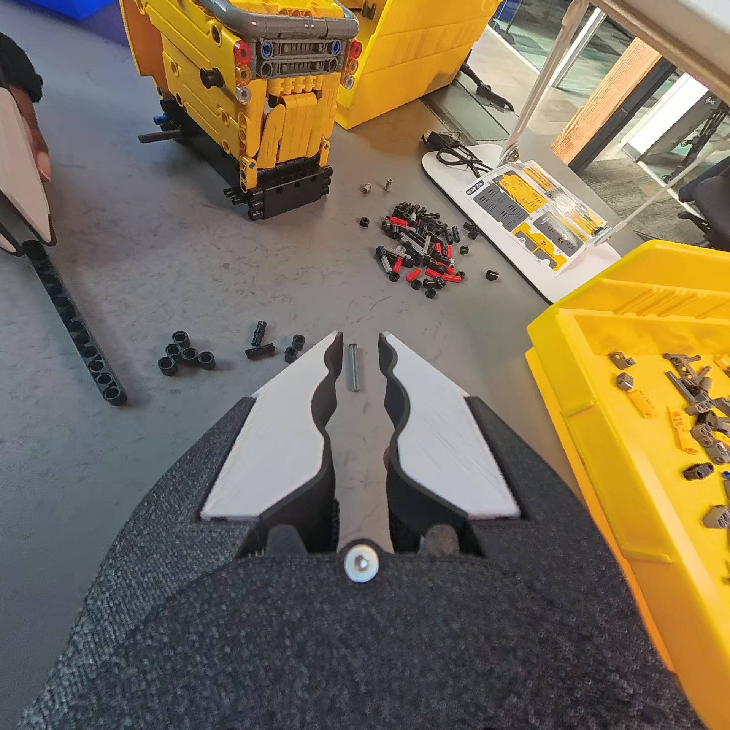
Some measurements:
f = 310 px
How far back from the lens is the yellow parts bin near (640, 395), in cm?
24.1cm.
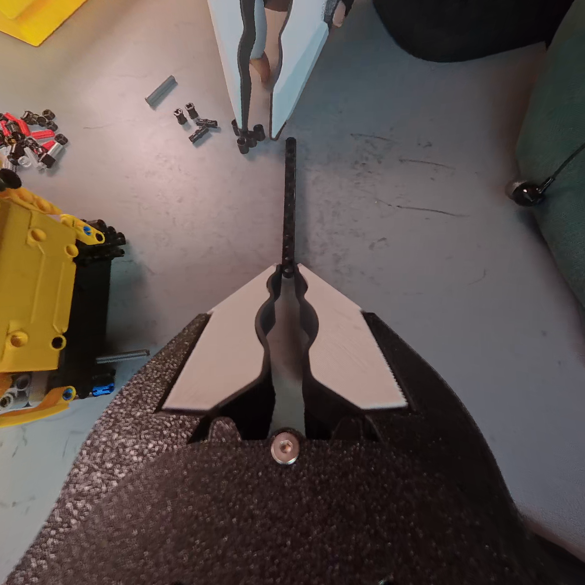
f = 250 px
How far back from the lens is the point at (298, 141), in cm?
18.4cm.
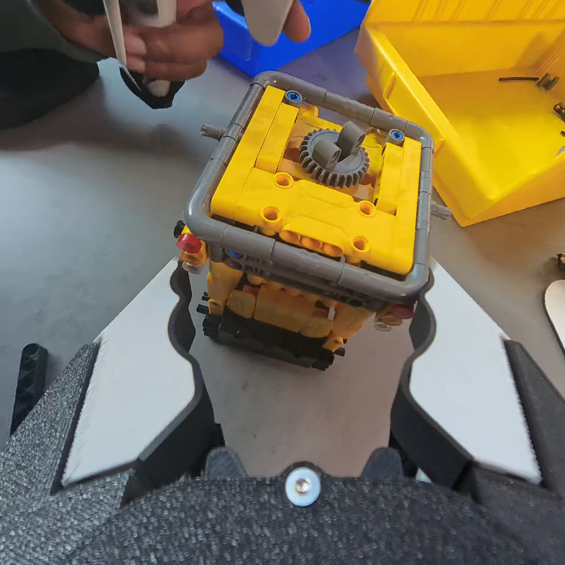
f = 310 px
How far back from the lens is the model near (308, 217), in cm?
10.3cm.
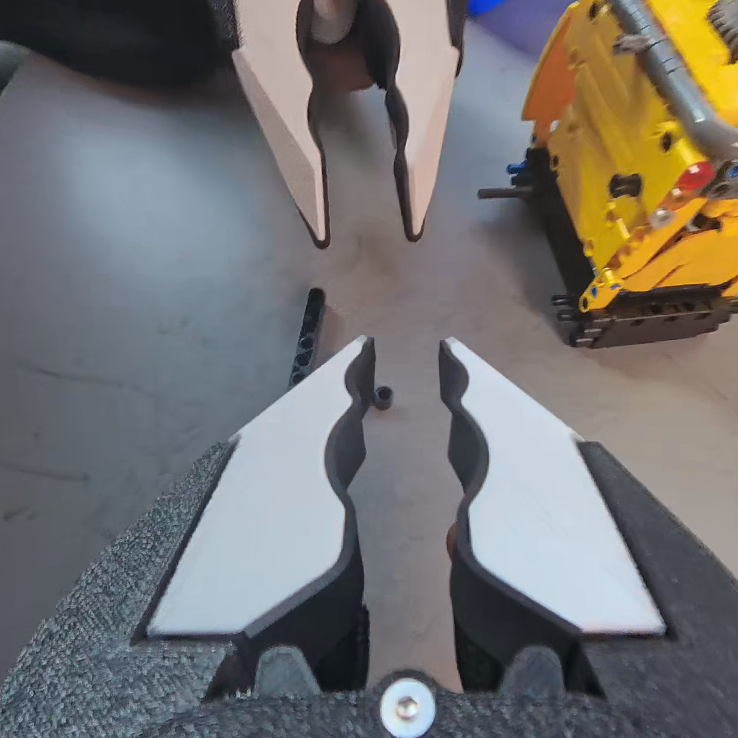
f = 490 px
How far back from the lens is the point at (32, 72), in cm?
28.1cm.
